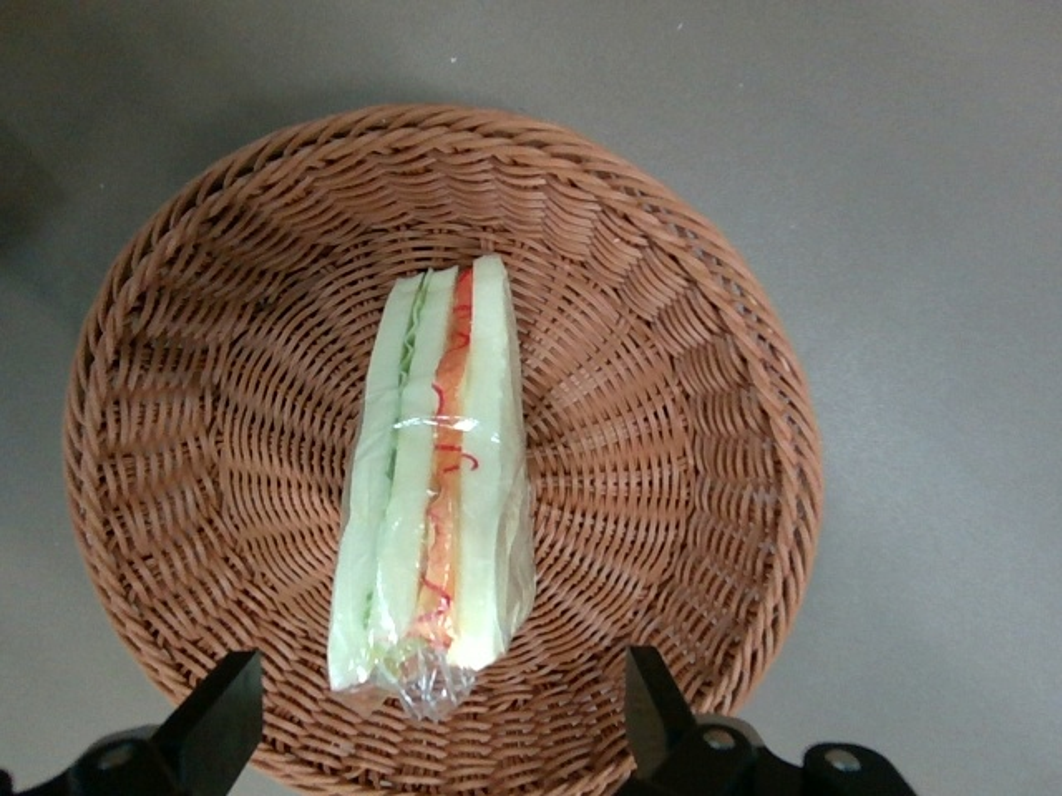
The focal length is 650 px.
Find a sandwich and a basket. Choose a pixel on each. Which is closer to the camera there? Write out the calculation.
Sandwich: at (435, 498), depth ≈ 19.2 cm
Basket: at (697, 415), depth ≈ 27.1 cm
Depths: 19.2 < 27.1
Answer: sandwich
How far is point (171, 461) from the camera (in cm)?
27.9
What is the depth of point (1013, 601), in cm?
29.8
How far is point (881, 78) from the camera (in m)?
0.254
